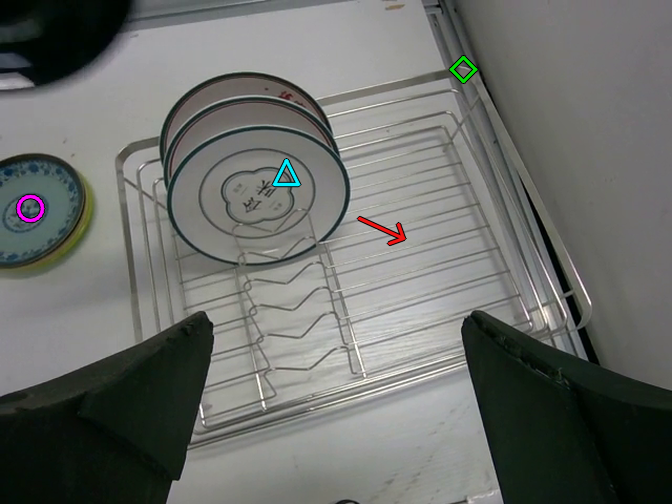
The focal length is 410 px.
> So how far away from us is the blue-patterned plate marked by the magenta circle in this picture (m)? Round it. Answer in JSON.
{"result_m": 0.49}
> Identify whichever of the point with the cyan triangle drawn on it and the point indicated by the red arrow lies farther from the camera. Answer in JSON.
{"result": "point indicated by the red arrow"}
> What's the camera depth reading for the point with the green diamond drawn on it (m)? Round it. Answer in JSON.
{"result_m": 0.44}
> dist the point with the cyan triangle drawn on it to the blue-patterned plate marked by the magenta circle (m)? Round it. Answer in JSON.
{"result_m": 0.33}
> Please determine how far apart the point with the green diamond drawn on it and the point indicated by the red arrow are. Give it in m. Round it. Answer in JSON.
{"result_m": 0.20}
